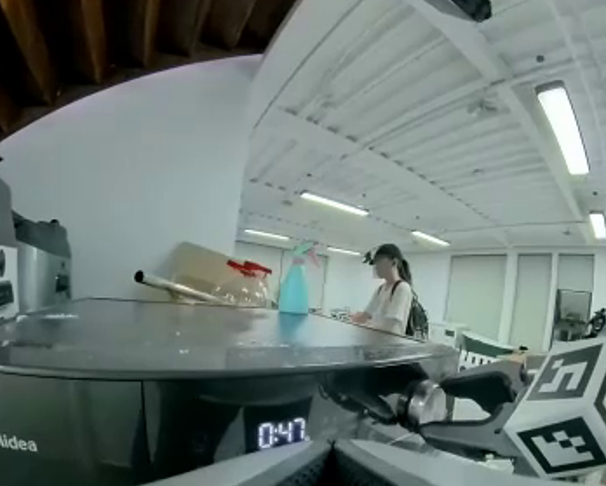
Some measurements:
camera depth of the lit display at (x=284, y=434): 0.6 feet
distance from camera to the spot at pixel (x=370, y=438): 0.7 feet
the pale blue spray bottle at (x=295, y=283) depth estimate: 2.2 feet
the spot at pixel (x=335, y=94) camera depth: 7.4 feet
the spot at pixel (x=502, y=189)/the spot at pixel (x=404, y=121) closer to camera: The spot at pixel (x=404, y=121)
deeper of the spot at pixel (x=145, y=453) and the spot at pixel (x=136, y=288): The spot at pixel (x=136, y=288)
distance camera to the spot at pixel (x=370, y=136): 9.3 feet
